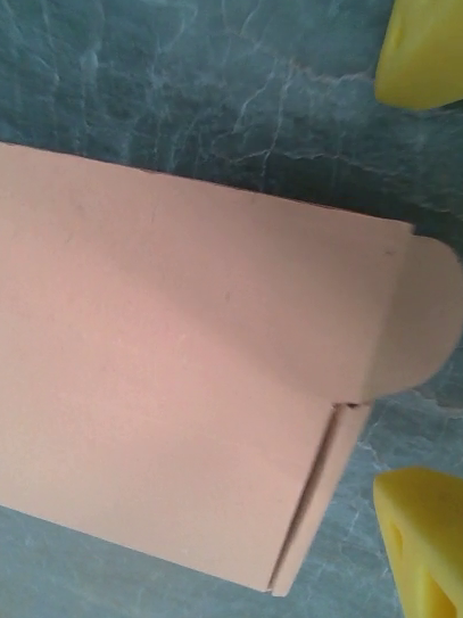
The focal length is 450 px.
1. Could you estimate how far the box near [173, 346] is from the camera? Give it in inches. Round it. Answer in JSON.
{"result_in": 4}
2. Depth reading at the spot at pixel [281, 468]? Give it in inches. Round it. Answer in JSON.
{"result_in": 5}
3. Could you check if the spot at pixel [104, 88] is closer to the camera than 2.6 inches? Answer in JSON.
{"result": false}
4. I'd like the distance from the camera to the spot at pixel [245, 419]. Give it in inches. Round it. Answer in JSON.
{"result_in": 4}
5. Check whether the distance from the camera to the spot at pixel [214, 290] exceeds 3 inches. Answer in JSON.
{"result": true}
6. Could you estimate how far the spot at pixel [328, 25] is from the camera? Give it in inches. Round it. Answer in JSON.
{"result_in": 4}
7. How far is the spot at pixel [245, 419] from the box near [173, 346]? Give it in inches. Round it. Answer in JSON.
{"result_in": 1}
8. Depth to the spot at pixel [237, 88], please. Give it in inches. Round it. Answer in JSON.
{"result_in": 4}
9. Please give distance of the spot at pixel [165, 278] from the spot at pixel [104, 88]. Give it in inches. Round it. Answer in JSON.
{"result_in": 2}
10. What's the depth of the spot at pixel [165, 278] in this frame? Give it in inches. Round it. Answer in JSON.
{"result_in": 4}
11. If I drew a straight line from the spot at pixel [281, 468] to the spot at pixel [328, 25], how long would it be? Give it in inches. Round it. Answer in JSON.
{"result_in": 4}
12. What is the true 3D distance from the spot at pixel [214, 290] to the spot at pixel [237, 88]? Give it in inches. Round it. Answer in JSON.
{"result_in": 2}
